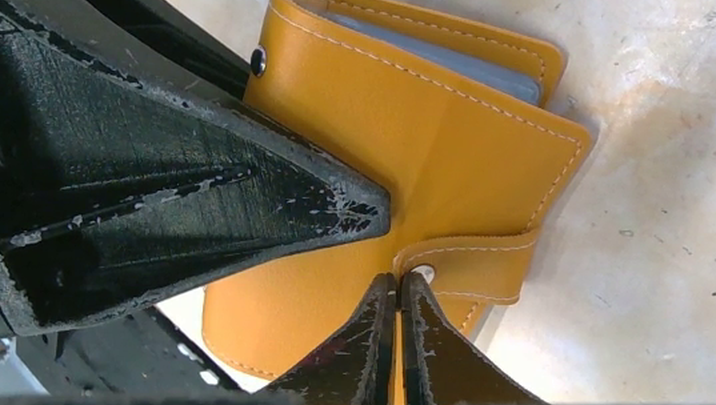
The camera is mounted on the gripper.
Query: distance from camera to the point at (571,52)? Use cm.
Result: About 13.6 centimetres.
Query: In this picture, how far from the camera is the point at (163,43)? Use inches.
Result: Close to 5.4 inches.
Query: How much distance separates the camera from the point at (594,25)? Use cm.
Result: It's about 13.1 centimetres away.
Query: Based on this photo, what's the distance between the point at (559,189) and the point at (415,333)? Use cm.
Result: Estimated: 6.1 centimetres.
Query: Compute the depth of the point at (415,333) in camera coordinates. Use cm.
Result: Close to 10.1 centimetres.
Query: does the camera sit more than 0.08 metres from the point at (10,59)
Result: yep
